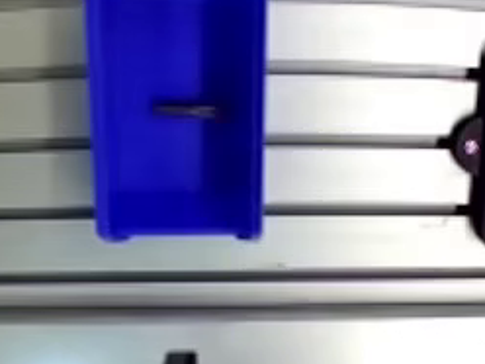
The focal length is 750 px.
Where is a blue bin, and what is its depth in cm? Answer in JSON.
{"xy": [133, 179], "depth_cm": 51.0}
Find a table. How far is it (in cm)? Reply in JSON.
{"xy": [364, 325], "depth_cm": 55.4}
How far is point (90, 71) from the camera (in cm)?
41.3
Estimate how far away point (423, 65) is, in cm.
49.5
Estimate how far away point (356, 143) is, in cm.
51.7
